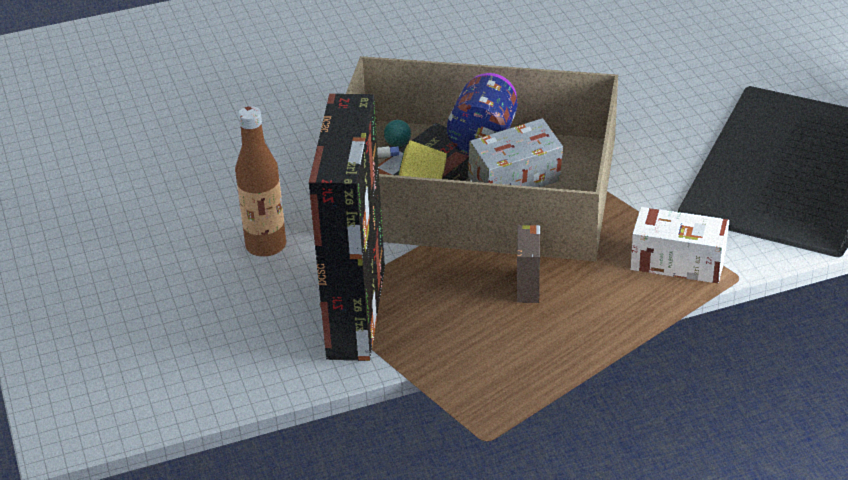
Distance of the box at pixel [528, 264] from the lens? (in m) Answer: ~2.2 meters
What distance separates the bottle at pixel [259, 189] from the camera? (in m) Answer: ~2.2 meters
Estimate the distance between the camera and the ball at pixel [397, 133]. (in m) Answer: ~2.5 meters
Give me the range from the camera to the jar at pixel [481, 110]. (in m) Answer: ~2.3 meters
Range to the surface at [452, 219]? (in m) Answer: ~2.3 meters
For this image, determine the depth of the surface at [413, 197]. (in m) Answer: ~2.3 meters
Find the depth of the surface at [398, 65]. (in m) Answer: ~2.5 meters
